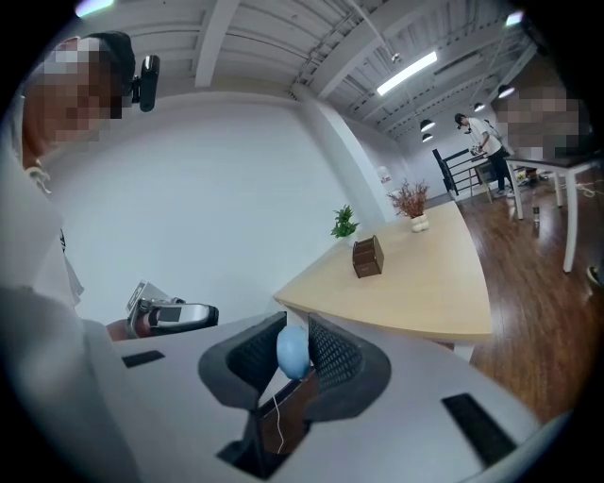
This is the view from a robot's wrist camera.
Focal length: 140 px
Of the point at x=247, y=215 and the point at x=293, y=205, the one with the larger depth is the point at x=293, y=205.
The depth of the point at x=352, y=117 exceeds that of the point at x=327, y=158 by 0.863 metres.
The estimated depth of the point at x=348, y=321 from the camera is 0.389 metres.
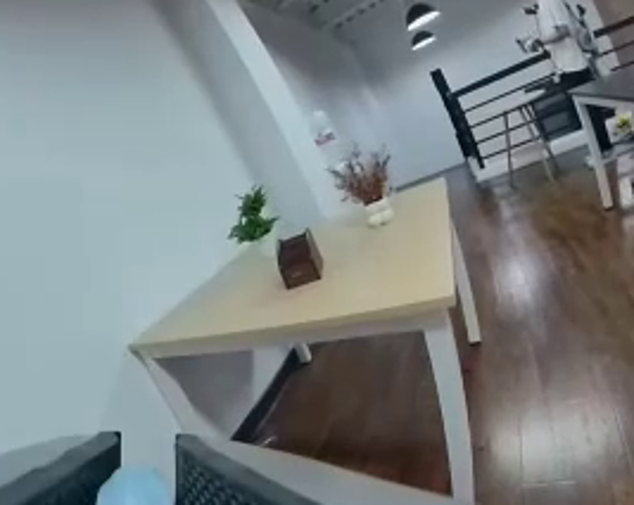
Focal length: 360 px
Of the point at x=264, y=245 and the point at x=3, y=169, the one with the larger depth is the point at x=264, y=245.
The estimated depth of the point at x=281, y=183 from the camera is 2.249 metres.
